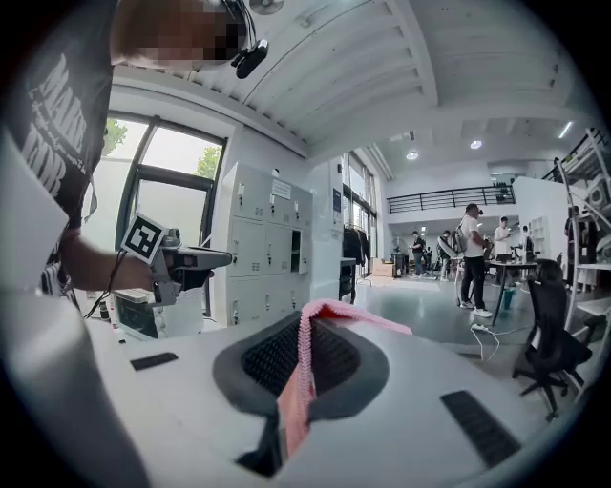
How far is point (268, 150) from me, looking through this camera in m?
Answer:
Maybe 1.69 meters.
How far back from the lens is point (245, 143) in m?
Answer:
About 1.44 meters.
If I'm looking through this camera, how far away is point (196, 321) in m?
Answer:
It's about 0.53 meters away.
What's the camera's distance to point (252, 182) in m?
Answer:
Maybe 1.08 meters.
